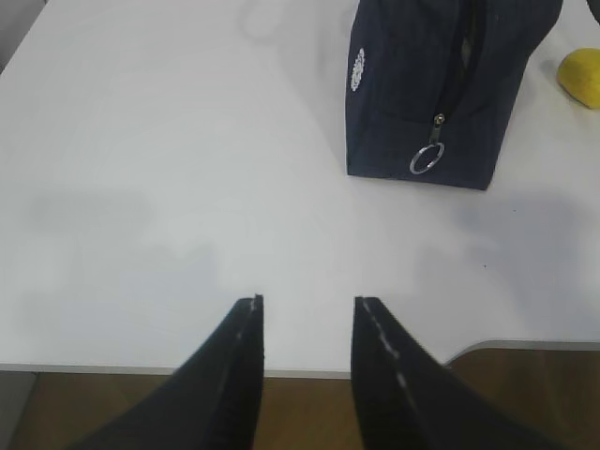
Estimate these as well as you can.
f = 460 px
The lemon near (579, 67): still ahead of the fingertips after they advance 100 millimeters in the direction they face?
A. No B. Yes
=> B. Yes
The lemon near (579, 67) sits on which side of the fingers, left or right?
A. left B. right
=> B. right
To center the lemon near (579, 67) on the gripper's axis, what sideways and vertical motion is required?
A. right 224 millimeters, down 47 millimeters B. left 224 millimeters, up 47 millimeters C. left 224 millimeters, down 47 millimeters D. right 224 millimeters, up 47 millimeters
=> D. right 224 millimeters, up 47 millimeters
